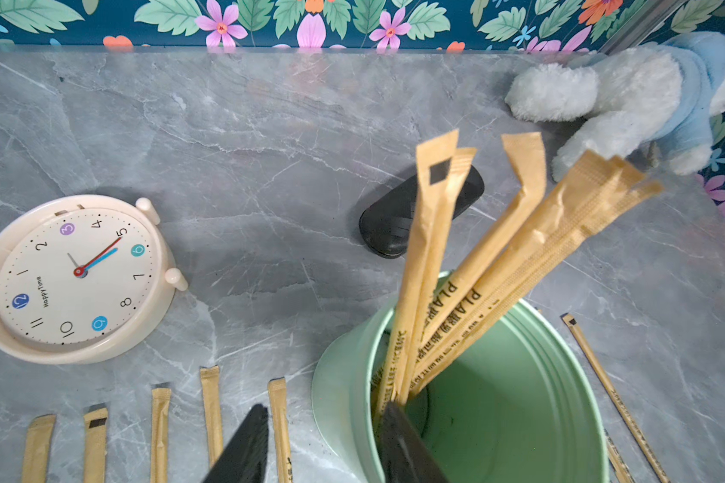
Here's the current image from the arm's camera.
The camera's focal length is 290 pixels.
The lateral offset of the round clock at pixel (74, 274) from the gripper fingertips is 19.7 cm to the left.
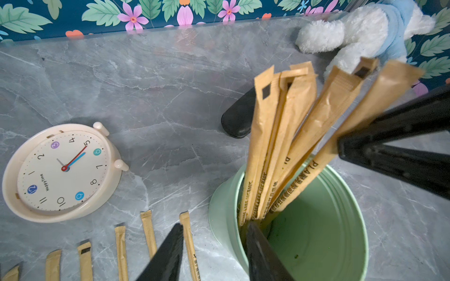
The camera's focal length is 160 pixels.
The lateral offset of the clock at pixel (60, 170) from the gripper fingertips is 21.5 cm to the left.
